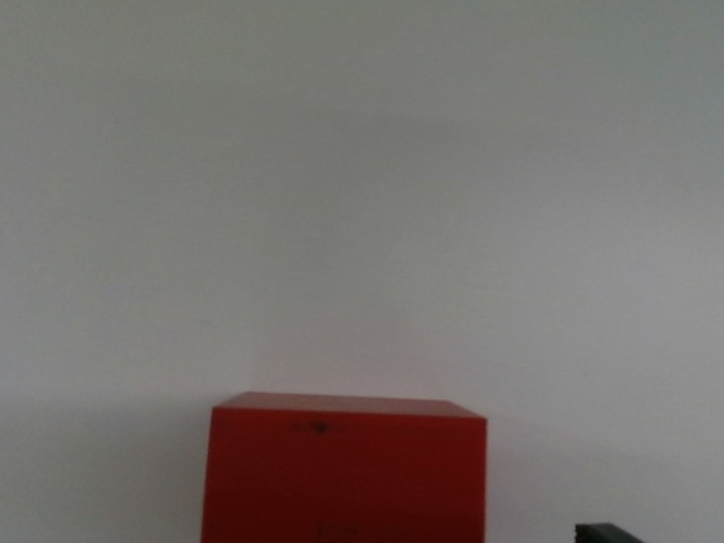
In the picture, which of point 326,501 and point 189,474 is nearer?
point 326,501

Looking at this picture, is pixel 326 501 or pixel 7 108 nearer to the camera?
pixel 326 501

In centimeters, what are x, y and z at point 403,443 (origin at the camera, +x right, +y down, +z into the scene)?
(0.7, 2.8, 11.7)

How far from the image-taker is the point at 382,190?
0.534 ft

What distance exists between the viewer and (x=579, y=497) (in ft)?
0.524

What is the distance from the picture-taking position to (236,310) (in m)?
0.166

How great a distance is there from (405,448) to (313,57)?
0.091 metres

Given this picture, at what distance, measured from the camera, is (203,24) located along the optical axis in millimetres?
166

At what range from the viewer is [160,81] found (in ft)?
0.548

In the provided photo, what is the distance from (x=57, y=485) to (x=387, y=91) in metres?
0.115

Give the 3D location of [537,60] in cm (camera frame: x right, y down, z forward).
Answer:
(3.9, -4.7, 15.9)

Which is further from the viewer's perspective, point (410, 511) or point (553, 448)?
point (553, 448)

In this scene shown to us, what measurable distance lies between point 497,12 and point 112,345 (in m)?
0.114

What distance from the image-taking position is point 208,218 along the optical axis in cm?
16.6

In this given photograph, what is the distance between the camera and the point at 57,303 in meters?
0.170

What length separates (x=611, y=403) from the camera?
158 mm

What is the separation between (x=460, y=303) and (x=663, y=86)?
65 mm

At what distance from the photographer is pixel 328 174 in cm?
16.4

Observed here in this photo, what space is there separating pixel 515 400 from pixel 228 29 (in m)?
0.104

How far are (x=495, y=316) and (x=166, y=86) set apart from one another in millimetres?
90

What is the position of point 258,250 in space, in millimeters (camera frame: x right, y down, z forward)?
(-23, -5, 166)
